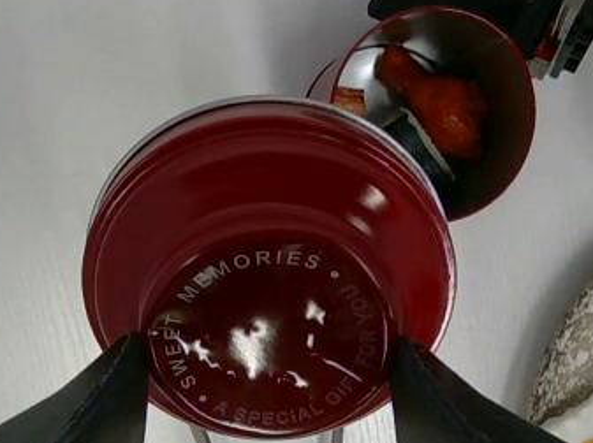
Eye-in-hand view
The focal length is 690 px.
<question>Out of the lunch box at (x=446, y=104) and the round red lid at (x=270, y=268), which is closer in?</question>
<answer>The round red lid.</answer>
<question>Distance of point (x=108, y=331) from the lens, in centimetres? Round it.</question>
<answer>15 centimetres.</answer>
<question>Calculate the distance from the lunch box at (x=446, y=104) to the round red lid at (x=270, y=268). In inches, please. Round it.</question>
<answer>8 inches.</answer>
